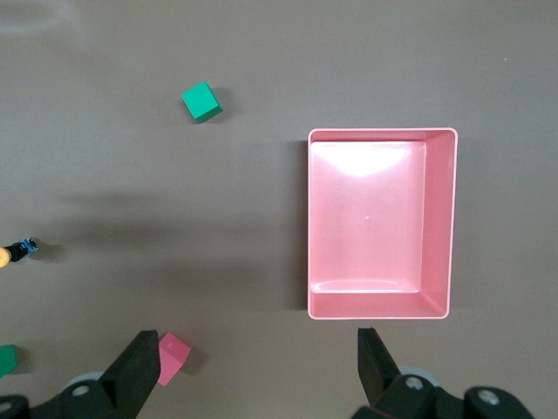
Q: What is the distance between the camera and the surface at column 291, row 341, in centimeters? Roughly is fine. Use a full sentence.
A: Seen from the camera, the surface at column 291, row 341 lies at a depth of 69 centimeters.
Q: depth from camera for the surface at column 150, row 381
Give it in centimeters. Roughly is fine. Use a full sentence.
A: Looking through the camera, the surface at column 150, row 381 is about 14 centimeters away.
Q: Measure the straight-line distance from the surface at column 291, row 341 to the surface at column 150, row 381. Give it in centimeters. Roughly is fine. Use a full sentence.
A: Measured in 3D, the distance from the surface at column 291, row 341 to the surface at column 150, row 381 is 59 centimeters.
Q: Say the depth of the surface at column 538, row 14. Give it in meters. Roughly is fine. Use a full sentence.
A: In camera coordinates, the surface at column 538, row 14 has a depth of 0.61 meters.
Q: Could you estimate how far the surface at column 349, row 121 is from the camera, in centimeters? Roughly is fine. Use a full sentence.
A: The surface at column 349, row 121 sits 64 centimeters from the camera.
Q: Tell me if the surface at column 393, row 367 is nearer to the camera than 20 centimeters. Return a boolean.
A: True
